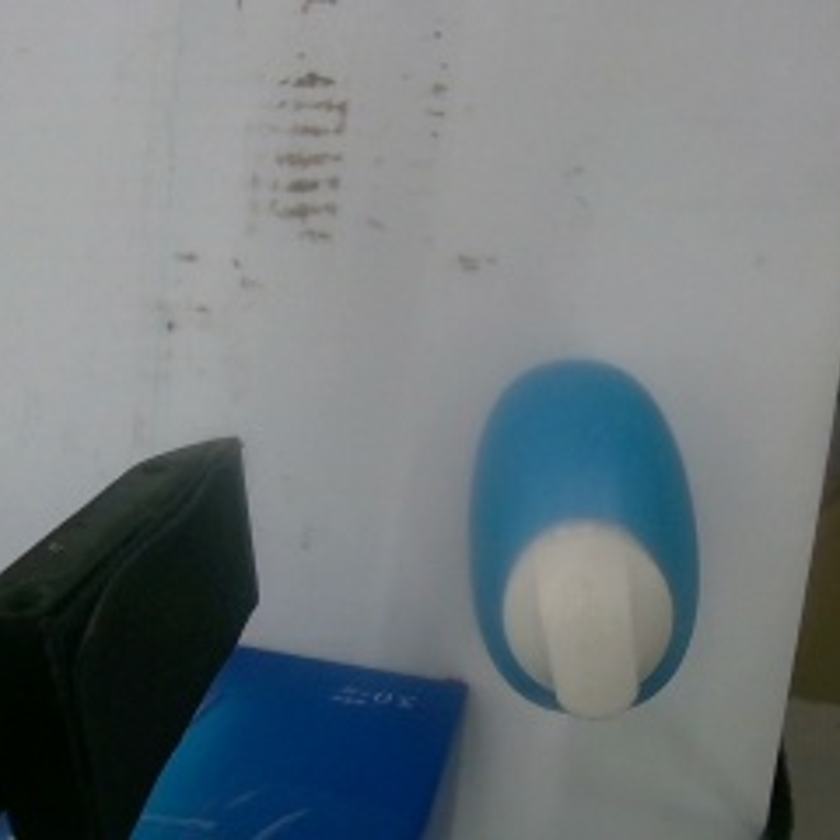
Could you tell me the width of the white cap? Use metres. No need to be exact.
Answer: 0.03
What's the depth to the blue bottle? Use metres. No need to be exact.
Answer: 0.17
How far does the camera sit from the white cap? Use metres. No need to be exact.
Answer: 0.14
